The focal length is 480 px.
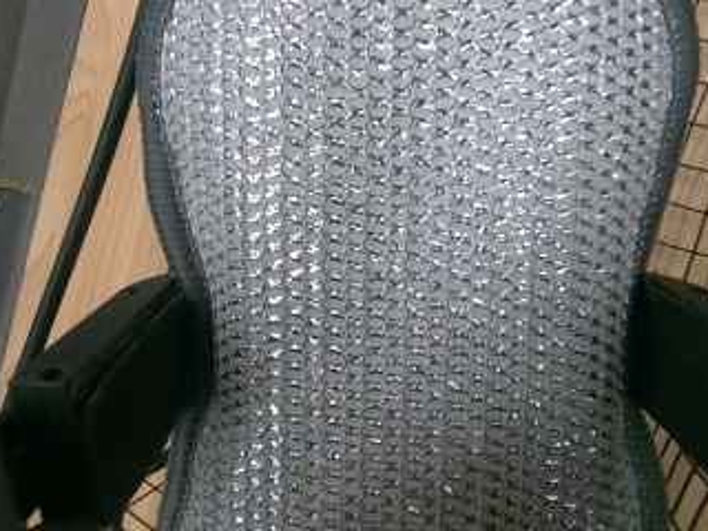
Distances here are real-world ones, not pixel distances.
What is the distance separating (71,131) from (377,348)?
27.4cm

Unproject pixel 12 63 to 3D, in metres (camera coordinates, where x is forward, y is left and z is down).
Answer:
(1.202, 0.862, -0.511)

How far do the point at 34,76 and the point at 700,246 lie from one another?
1429 mm

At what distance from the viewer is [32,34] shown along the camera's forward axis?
1170 millimetres

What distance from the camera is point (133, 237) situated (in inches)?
10.29

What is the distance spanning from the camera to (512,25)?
7.3cm

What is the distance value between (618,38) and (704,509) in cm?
16.9

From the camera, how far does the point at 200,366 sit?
8.1 centimetres

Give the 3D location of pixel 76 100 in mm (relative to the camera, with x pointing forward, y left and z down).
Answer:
(274, 159, -95)

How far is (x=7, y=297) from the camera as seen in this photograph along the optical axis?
1.218 m

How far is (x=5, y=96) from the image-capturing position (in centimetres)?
121.5

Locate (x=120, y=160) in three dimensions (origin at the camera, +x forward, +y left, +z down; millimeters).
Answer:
(263, 128, -58)

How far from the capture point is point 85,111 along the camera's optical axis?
272mm

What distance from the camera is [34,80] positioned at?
1.170 meters

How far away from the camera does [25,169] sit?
119.2cm
